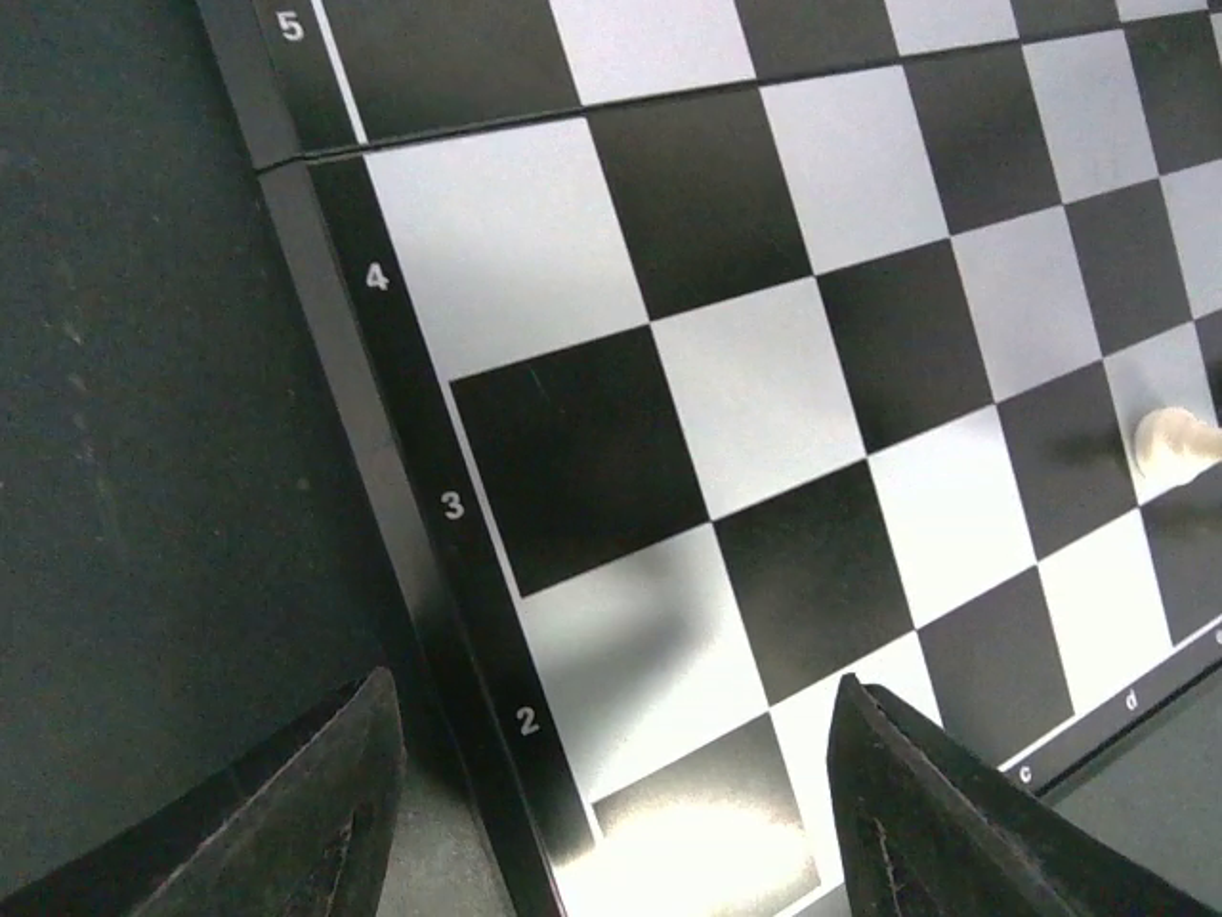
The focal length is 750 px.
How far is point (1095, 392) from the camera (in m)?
0.15
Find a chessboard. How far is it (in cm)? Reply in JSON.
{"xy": [766, 323], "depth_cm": 11.9}
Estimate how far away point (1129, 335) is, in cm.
15.1
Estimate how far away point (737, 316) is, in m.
0.12
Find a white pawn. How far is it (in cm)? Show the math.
Location: (1177, 447)
Edge pixels: (1178, 407), (1178, 484)
Span in pixels = 484 - 407 = 77 px
Physical span ≈ 1.5 cm
Depth = focal length * physical span / span in pixels = 750 * 1.5 / 77 = 14.6 cm
